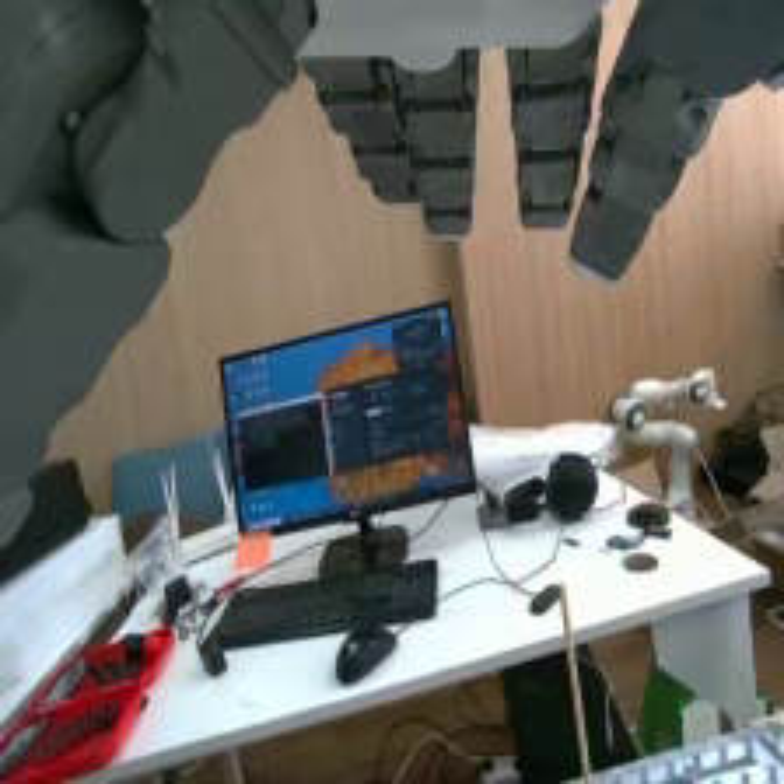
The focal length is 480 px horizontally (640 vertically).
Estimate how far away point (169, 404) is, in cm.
270.8
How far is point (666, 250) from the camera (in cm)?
278.4
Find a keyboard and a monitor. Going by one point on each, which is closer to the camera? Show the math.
Keyboard: at (411, 593), depth ≈ 89.3 cm
Monitor: at (358, 421), depth ≈ 107.8 cm
Comparison: 89.3 < 107.8
Closer to the camera: keyboard
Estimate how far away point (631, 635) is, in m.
1.923
